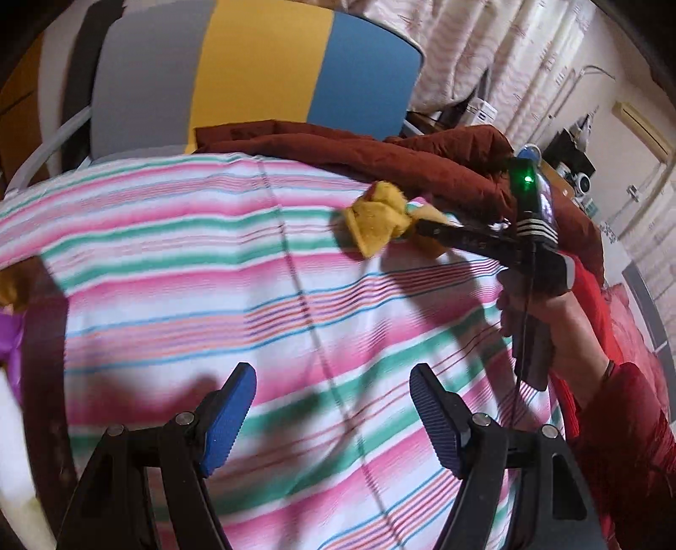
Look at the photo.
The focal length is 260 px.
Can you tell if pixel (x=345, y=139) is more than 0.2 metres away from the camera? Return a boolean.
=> true
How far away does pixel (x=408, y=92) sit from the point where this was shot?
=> 0.695 metres
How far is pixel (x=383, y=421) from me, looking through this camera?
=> 0.158 metres
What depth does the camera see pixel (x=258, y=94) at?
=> 0.577 metres
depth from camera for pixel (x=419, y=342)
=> 0.211 metres
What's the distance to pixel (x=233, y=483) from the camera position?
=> 0.111 metres
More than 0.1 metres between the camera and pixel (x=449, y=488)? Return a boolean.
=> true
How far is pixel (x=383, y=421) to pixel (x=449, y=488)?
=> 0.080 metres
